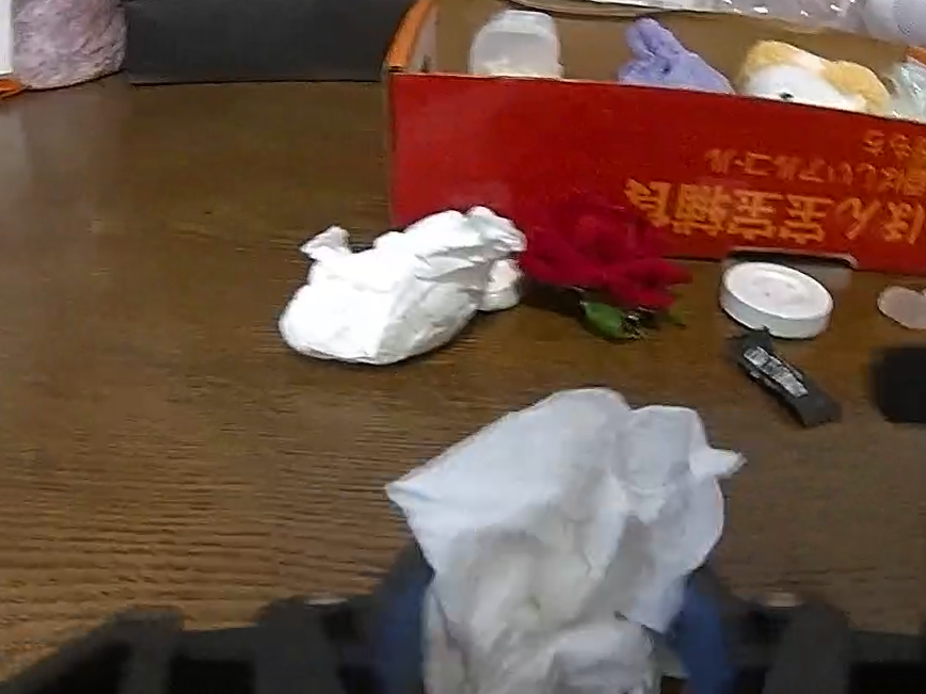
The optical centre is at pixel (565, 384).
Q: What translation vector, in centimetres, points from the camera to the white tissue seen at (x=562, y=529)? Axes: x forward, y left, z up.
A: (12.6, -0.1, -2.5)
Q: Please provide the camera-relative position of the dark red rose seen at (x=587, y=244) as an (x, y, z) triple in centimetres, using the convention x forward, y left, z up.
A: (25.8, -1.0, 4.1)
